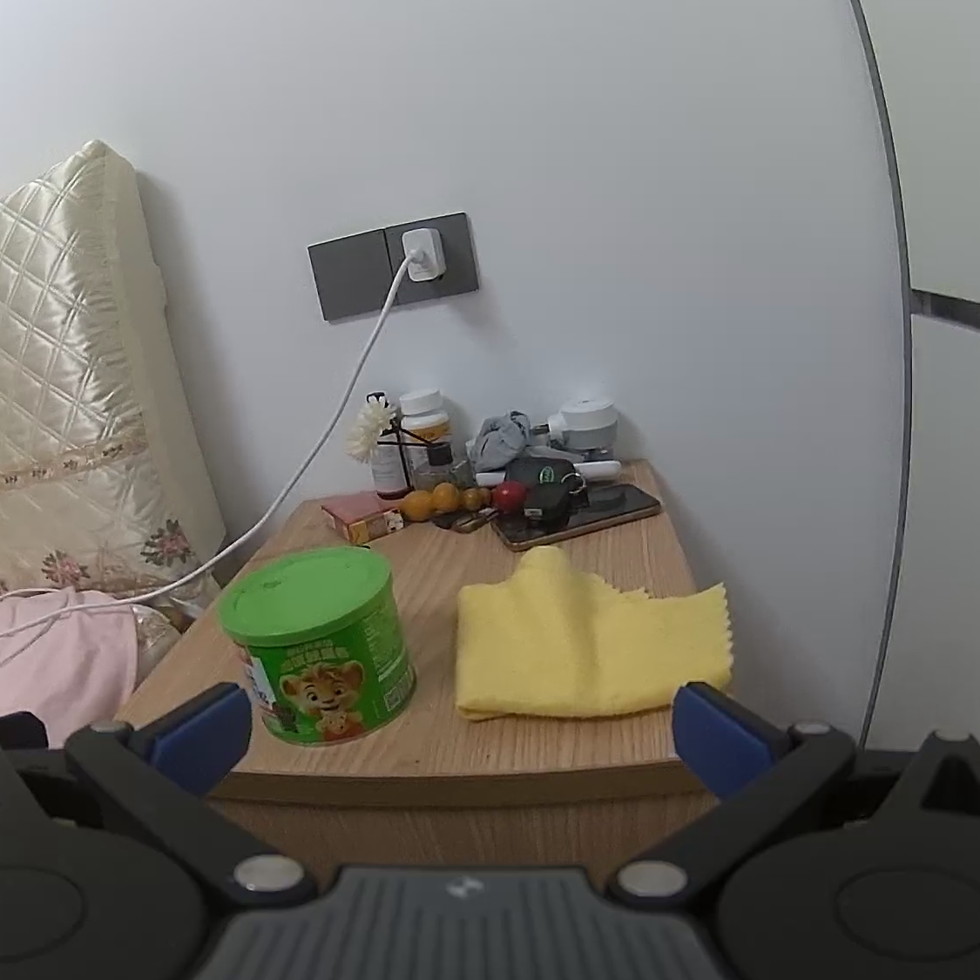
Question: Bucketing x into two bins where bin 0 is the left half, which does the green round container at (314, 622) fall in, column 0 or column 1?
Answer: Column 0

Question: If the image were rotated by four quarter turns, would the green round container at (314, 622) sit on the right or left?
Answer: Left

